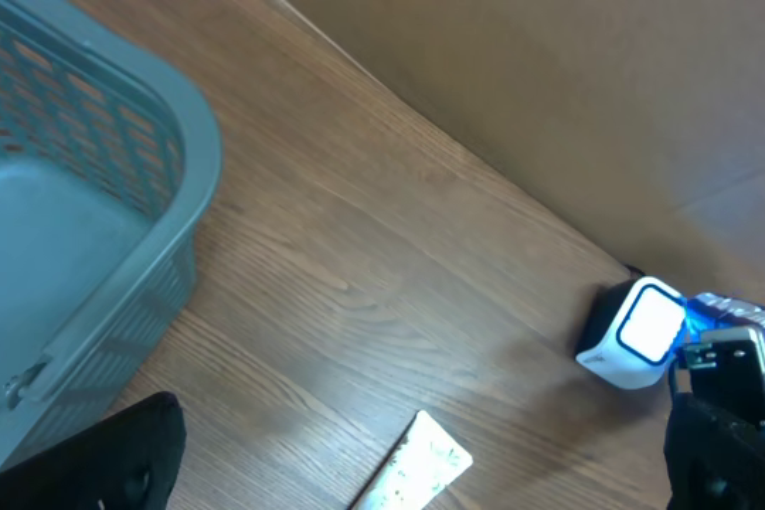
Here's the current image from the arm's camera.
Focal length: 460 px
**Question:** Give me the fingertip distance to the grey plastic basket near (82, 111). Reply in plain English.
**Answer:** That's about 34.6 centimeters.

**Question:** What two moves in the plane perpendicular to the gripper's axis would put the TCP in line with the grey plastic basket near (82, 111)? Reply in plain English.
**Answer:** You'd move 23.2 centimeters left and 2.4 centimeters up.

